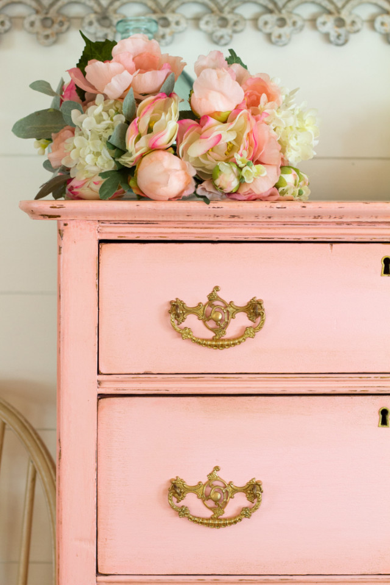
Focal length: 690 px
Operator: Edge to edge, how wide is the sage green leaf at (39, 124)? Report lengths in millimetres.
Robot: That'd be about 33 mm.
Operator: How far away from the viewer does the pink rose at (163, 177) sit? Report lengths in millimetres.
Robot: Its depth is about 760 mm.
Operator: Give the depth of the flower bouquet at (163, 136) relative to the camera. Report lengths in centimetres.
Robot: Maybe 76.0 cm.
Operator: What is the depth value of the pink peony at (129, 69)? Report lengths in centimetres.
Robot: It's 79.6 cm away.
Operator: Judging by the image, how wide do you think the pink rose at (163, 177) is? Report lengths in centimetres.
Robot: Around 6.5 cm, I'd say.
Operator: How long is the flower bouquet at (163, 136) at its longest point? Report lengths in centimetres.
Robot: 33.6 cm or so.
